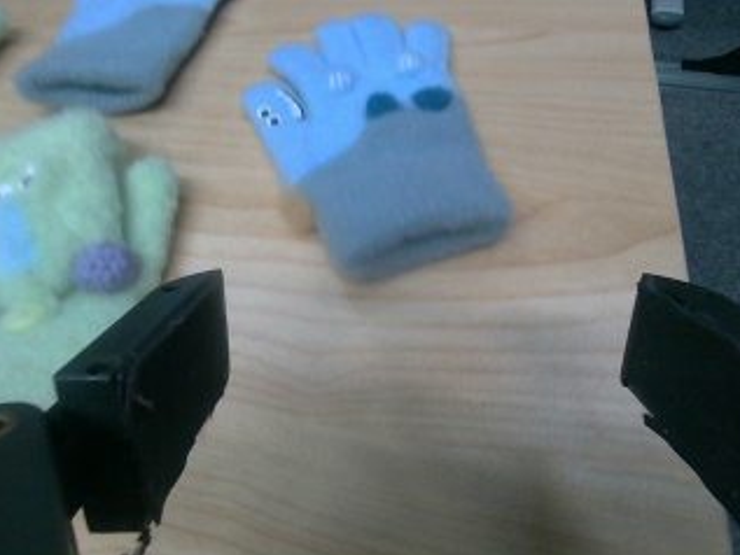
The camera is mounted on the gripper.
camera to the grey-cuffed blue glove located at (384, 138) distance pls About 16.9 cm.
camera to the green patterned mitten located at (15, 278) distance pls About 14.0 cm.
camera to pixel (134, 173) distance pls About 16.6 cm.
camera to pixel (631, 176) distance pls About 16.9 cm.
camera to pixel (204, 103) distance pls About 20.7 cm.
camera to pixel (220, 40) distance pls About 23.1 cm.
